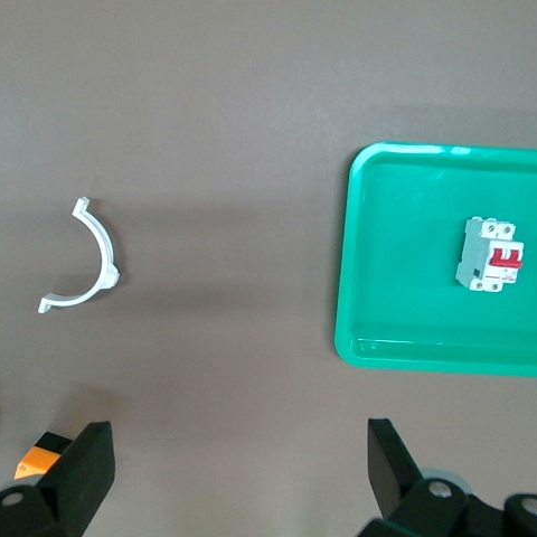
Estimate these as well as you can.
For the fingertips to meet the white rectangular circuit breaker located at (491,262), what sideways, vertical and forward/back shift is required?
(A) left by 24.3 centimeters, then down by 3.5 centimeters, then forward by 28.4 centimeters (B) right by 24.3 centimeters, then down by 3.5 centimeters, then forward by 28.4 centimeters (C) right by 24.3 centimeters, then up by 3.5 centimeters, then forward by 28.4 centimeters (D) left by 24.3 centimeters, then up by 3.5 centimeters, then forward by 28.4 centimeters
(C)
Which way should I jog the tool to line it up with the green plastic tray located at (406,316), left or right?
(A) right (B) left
(A)
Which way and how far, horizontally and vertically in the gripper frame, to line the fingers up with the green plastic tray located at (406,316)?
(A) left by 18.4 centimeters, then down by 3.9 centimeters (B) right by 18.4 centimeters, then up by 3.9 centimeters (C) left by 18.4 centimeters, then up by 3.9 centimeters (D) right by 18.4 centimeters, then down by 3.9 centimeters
(D)
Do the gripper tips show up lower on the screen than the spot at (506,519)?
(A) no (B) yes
(A)
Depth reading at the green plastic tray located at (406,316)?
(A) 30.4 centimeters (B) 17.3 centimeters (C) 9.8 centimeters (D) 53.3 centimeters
(D)
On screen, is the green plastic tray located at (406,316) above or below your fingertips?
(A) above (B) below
(A)
